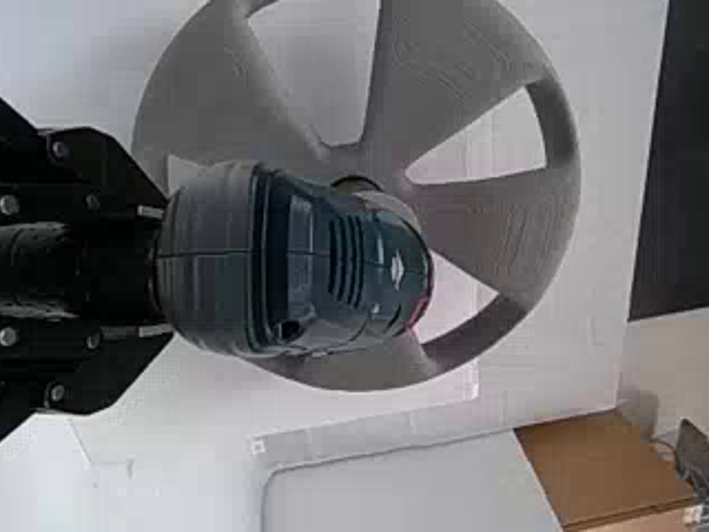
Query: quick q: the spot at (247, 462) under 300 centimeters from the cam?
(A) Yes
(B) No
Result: A
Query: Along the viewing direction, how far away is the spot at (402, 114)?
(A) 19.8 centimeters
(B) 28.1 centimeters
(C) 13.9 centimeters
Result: B
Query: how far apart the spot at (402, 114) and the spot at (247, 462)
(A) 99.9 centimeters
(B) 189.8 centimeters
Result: A
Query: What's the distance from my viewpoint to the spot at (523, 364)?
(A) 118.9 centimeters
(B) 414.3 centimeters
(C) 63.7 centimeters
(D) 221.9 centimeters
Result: A
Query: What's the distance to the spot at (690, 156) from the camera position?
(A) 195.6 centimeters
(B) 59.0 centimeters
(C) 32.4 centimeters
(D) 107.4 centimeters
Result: D
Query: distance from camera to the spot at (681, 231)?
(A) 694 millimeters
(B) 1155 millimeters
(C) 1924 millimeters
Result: B
